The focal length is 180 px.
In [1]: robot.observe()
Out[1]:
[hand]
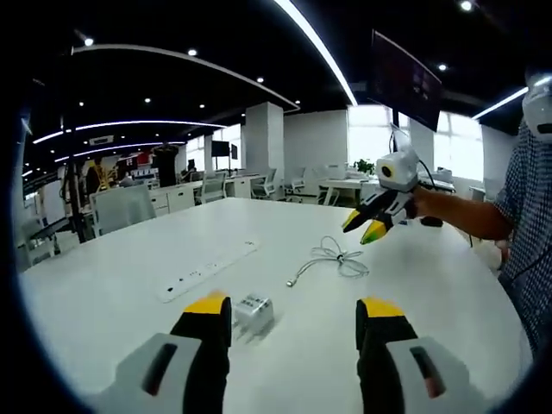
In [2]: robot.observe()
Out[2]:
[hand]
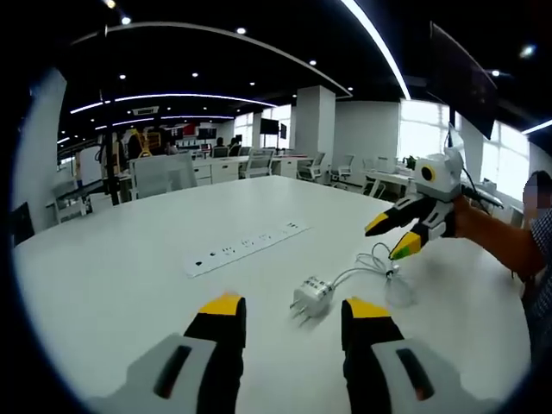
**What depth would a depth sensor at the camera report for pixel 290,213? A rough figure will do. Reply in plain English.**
0.5 m, roughly.

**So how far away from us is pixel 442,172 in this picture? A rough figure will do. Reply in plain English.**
I'd say 0.2 m.

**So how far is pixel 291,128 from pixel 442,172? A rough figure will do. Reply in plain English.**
Around 5.7 m.

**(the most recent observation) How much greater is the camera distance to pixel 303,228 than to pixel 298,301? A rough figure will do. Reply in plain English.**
About 0.2 m.

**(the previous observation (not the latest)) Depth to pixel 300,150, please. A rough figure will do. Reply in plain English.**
Somewhere near 4.9 m.

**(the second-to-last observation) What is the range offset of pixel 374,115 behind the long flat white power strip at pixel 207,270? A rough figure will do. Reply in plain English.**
3.5 m.

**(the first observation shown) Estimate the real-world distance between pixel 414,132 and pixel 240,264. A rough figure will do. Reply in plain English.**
I'd say 4.9 m.

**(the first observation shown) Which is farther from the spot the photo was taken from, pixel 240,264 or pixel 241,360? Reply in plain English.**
Pixel 240,264 lies farther out.

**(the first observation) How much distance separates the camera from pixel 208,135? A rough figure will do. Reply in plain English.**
Depth: 5.2 m.

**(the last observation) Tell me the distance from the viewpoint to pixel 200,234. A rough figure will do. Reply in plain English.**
It's about 0.4 m away.

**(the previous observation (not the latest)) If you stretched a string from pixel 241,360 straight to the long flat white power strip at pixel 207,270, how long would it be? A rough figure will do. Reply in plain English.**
Looks like 0.2 m.

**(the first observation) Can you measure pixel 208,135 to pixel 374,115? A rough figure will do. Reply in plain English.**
That's roughly 5.0 m.

